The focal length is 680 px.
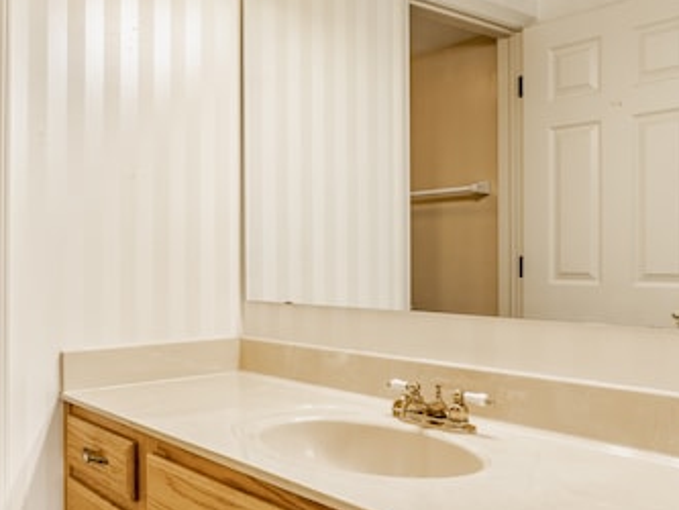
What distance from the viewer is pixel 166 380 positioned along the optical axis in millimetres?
1683

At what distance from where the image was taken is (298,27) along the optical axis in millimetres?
1785

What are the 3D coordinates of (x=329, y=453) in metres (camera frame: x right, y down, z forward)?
(-0.02, 0.40, 1.36)

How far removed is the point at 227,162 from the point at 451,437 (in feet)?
3.25

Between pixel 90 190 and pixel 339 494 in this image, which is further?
pixel 90 190

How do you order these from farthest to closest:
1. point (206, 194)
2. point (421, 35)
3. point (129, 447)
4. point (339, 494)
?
point (206, 194), point (421, 35), point (129, 447), point (339, 494)

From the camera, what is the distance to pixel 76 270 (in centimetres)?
155

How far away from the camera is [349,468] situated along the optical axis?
1338 millimetres

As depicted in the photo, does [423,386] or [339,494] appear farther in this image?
[423,386]

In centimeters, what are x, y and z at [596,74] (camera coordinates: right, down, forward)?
(43, -31, 126)

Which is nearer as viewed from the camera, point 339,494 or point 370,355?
point 339,494

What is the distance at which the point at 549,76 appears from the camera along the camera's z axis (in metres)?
1.32

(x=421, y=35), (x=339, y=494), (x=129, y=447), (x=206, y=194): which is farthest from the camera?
(x=206, y=194)

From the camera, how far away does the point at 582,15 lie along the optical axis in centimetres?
128

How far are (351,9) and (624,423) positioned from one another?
109 cm

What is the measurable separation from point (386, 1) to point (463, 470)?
1034 mm

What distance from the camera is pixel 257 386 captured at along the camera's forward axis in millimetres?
1656

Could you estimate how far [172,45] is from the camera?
5.73 ft

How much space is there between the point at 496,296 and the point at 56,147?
3.36 ft

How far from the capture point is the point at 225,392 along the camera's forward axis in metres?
1.56

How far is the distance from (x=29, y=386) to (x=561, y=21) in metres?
1.32

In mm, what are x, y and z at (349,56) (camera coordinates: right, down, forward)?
(17, -481, 1687)

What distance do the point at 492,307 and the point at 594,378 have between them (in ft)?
0.74
